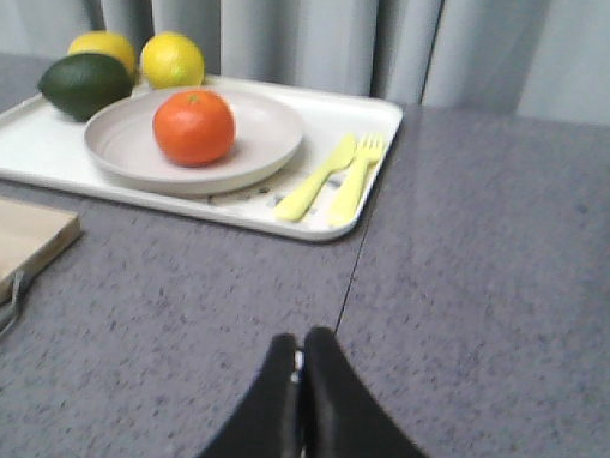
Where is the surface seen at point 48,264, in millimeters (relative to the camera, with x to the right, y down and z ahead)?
(-179, 24, 412)

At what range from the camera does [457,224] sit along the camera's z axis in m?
0.47

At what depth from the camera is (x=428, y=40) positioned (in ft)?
2.12

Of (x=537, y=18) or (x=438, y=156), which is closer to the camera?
(x=438, y=156)

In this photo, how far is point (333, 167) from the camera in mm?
532

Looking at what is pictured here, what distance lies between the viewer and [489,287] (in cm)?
40.9

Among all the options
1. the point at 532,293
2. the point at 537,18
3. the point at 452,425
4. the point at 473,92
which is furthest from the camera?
the point at 473,92

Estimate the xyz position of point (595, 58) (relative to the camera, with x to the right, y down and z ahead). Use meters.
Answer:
(0.307, -0.181, 0.630)

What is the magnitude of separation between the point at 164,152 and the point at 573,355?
0.35 meters

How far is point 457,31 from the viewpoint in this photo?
63.0cm

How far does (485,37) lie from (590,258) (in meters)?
0.30

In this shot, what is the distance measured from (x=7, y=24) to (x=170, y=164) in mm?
424

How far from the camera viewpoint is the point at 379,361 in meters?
0.35

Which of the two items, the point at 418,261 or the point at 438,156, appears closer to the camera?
the point at 418,261

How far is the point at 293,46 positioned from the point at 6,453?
542 millimetres

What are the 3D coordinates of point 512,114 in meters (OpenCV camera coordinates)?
(0.244, -0.135, 0.699)

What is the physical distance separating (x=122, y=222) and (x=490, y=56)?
17.52 inches

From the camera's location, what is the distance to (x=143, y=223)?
45.8cm

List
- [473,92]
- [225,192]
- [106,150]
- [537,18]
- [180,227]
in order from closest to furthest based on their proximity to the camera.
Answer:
[180,227]
[225,192]
[106,150]
[537,18]
[473,92]

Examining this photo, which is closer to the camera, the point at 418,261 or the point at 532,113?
the point at 418,261

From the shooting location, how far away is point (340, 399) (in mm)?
86

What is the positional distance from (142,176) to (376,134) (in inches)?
9.54

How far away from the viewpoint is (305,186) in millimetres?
499
